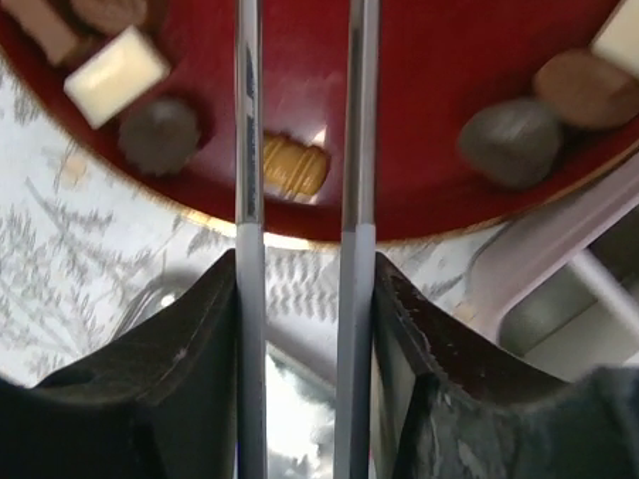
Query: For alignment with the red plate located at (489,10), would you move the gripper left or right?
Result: Right
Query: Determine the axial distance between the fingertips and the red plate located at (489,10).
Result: 113 millimetres
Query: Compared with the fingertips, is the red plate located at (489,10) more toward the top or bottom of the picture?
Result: Top
